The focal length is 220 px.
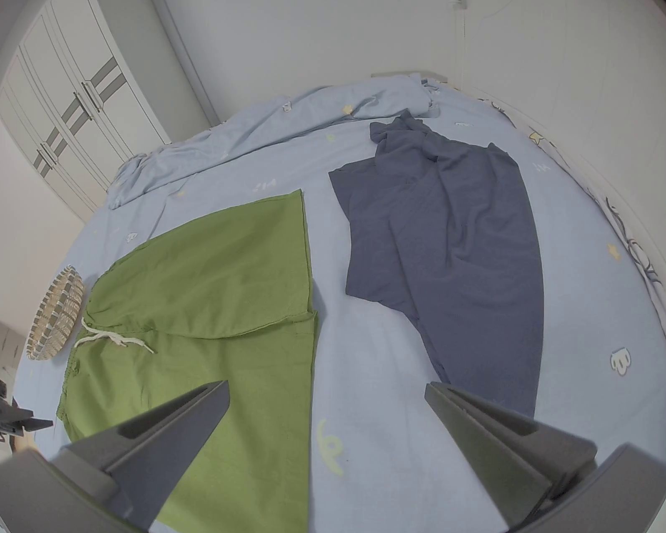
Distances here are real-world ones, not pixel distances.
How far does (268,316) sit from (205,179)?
0.515 m

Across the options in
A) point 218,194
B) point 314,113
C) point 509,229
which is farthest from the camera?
point 314,113

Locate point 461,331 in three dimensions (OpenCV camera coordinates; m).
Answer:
(0.122, 0.060, 0.182)

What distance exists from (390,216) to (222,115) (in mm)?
1707

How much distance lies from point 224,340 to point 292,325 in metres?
0.085

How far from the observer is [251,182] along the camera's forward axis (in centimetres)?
45.2

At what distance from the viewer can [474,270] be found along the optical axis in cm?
22.1

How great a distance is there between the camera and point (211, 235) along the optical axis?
0.322 m

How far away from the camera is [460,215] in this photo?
0.914 feet

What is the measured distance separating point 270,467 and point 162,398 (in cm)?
15.8

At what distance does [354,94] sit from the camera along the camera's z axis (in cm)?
55.6

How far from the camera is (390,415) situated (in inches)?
6.39

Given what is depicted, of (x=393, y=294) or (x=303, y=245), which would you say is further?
(x=303, y=245)

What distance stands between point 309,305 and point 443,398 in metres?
0.167

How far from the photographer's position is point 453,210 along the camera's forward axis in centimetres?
28.4

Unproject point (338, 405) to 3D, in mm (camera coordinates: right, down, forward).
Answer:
(6, 126, 175)

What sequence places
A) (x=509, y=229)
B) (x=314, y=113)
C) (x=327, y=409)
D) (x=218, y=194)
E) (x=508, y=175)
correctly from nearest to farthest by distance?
1. (x=327, y=409)
2. (x=509, y=229)
3. (x=508, y=175)
4. (x=218, y=194)
5. (x=314, y=113)

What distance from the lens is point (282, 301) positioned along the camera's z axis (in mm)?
232

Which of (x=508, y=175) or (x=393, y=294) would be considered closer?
(x=393, y=294)

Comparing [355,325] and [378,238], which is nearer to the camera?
[355,325]

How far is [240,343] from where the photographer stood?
0.718 feet

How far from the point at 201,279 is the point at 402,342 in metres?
0.259

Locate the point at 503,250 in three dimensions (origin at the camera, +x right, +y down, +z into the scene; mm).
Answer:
(215, -23, 233)
